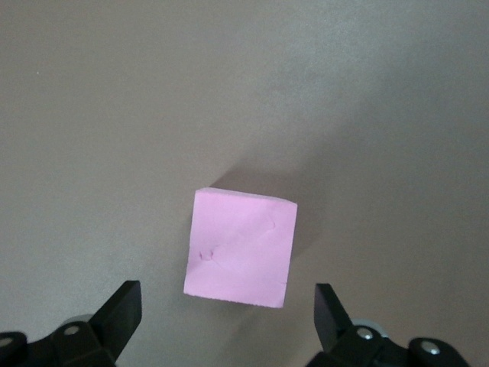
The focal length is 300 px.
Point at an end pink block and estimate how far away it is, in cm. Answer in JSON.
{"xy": [241, 235], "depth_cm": 17.1}
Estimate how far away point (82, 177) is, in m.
0.23
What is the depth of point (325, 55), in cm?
22.7
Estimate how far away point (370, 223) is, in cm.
23.2
